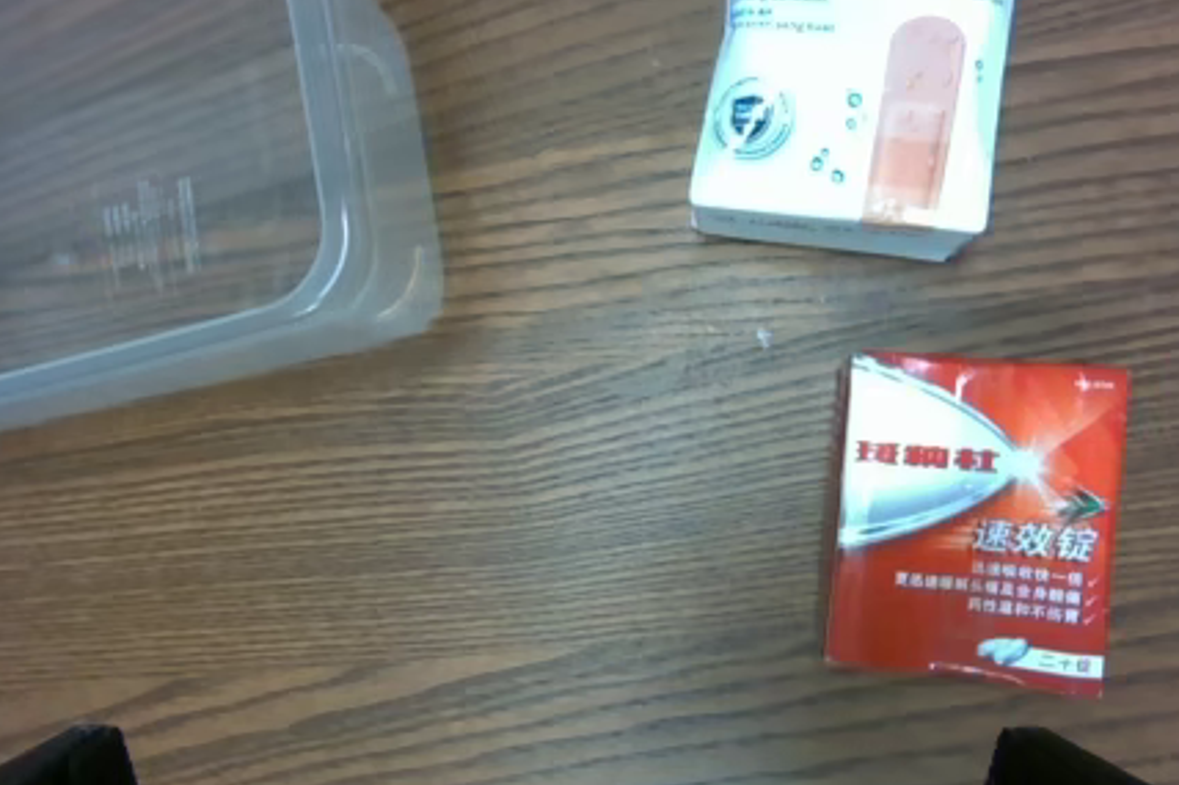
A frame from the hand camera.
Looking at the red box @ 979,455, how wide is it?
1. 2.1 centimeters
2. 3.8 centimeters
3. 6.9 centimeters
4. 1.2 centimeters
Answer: 3. 6.9 centimeters
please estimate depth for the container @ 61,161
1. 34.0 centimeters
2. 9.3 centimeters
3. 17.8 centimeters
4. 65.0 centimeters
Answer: 1. 34.0 centimeters
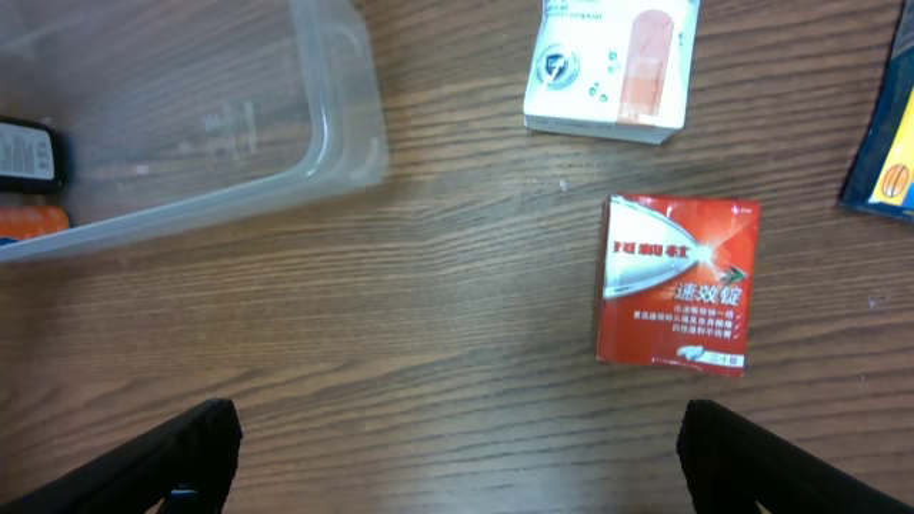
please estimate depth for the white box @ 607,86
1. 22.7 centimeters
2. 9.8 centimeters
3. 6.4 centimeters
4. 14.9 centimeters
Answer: 1. 22.7 centimeters
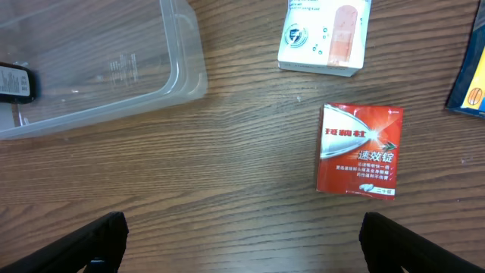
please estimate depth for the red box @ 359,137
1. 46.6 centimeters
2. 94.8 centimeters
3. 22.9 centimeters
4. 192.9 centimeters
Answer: 3. 22.9 centimeters
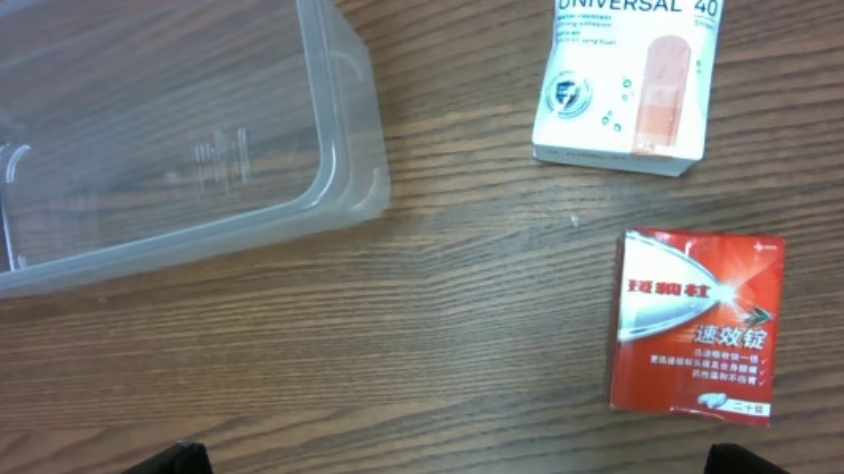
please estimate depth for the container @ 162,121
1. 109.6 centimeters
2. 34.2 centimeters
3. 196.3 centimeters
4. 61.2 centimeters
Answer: 2. 34.2 centimeters
